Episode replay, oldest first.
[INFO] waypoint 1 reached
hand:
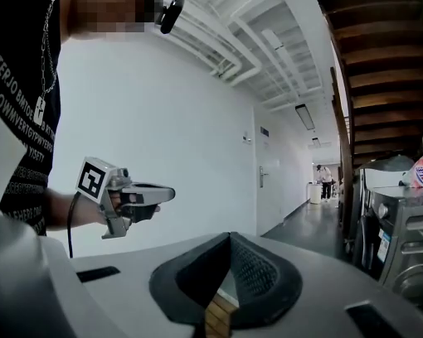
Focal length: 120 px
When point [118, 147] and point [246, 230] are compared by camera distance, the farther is point [246, 230].
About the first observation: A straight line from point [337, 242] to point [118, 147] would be 8.8 feet long.
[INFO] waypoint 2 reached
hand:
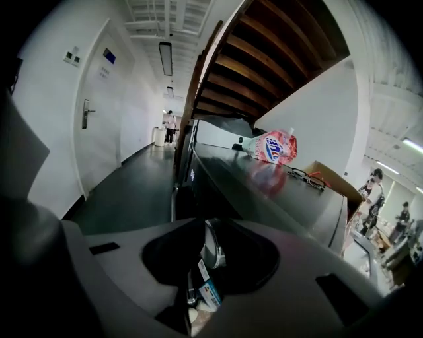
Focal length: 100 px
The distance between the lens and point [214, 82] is 3.6 feet.
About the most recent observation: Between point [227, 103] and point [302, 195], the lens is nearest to point [302, 195].
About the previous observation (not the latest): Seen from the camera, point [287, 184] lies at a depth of 8.4 feet.
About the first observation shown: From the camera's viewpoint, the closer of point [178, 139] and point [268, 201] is point [178, 139].
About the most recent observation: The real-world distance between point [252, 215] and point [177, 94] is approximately 16.6 feet.
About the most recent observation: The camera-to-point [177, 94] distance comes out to 11.8 feet.
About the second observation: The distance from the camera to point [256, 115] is 5.6 feet.
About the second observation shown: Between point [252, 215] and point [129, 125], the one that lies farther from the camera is point [129, 125].
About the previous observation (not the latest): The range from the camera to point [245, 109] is 5.7 feet.
